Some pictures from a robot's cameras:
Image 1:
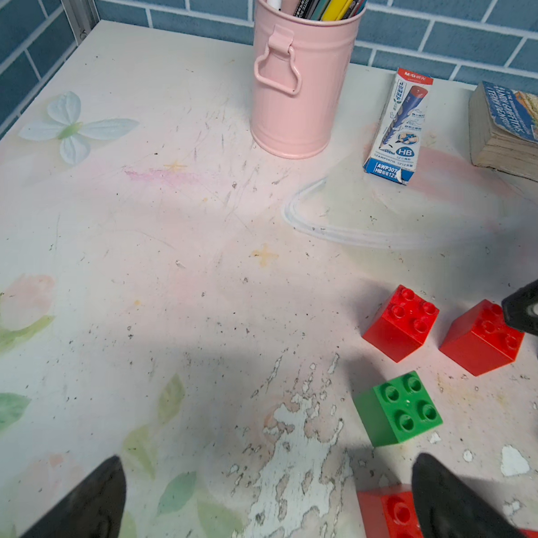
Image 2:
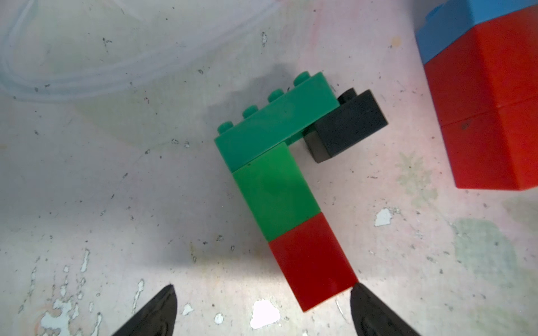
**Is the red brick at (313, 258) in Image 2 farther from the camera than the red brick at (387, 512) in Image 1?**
No.

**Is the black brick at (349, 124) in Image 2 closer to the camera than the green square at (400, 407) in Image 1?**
Yes.

